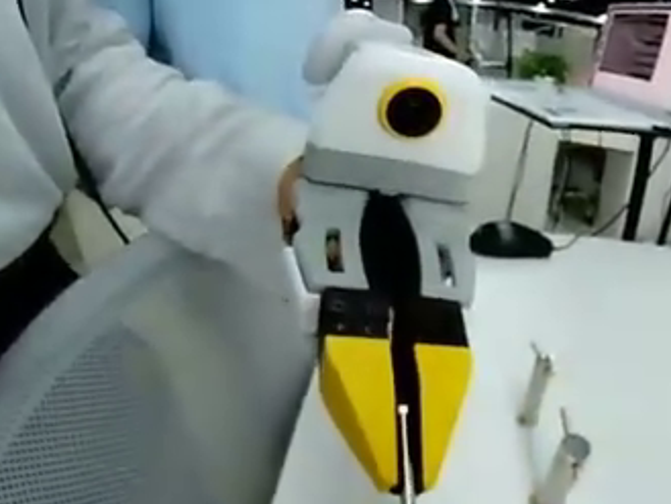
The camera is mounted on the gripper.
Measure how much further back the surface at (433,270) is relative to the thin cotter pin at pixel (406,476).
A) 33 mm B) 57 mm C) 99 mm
B
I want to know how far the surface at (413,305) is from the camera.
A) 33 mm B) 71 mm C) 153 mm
C
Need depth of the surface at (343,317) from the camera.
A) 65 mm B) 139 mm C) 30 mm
B
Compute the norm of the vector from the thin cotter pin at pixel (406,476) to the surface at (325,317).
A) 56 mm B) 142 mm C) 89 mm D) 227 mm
A
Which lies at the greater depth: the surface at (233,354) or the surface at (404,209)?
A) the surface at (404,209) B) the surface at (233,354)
B
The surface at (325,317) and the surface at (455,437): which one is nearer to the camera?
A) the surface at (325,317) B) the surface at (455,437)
A
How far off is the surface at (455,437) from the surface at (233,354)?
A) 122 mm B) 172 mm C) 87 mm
B
